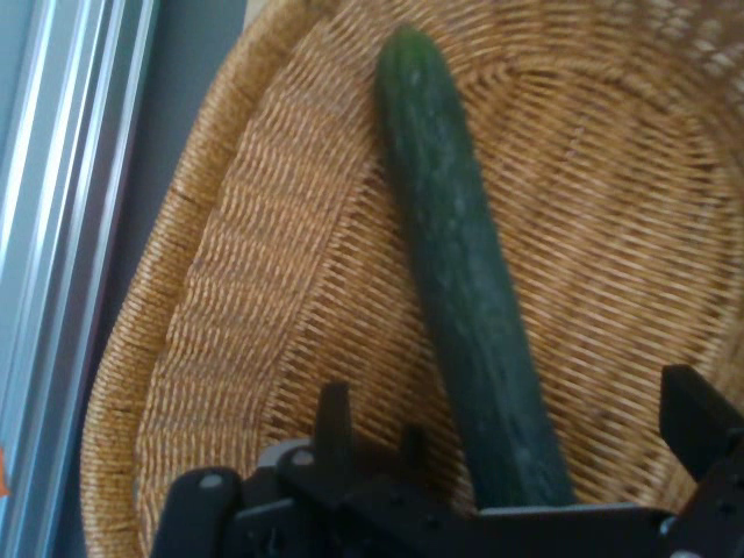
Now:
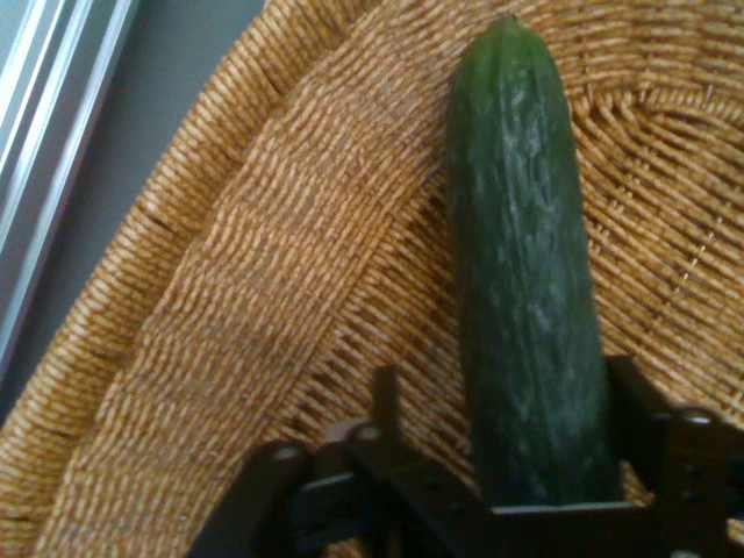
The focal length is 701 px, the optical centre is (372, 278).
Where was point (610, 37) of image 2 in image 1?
[482, 24]
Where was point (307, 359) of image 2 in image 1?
[306, 287]
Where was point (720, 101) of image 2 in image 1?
[564, 57]
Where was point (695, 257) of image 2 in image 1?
[561, 169]
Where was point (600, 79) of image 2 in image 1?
[481, 55]
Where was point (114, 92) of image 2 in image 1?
[144, 122]
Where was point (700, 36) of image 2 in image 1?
[542, 13]
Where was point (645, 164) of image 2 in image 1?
[520, 111]
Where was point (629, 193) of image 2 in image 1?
[512, 133]
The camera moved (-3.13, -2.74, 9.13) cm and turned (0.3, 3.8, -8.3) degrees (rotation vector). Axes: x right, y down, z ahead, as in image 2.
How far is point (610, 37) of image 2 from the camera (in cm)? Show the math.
Same point in image 1: (482, 24)
Lens distortion: small
With the camera's turn undone = (482, 24) rotated by (-0.3, -3.8, 8.3) degrees = (469, 46)
Shift in x = 469 - 610 = -141 px
Pixels from centre = 469 - 372 = 97 px
Depth = (focal length × move right - pixels from centre × move ahead) / shift = (701 × (-3.13) - 97 × 9.13) / (-141) = (-2194.13 - 885.61) / (-141) = -3079.74 / (-141) = 21.8 cm
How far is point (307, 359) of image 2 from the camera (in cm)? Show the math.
Same point in image 1: (306, 287)
Lens distortion: small
With the camera's turn undone = (306, 287) rotated by (-0.3, -3.8, 8.3) degrees = (258, 278)
Shift in y = 278 - 359 = -81 px
Pixels from centre = 278 - 278 = 0 px
Depth = (focal length × move down - pixels from centre × move ahead) / shift = (701 × (-2.74) - 0 × 9.13) / (-81) = (-1920.74 - 0) / (-81) = -1920.74 / (-81) = 23.7 cm
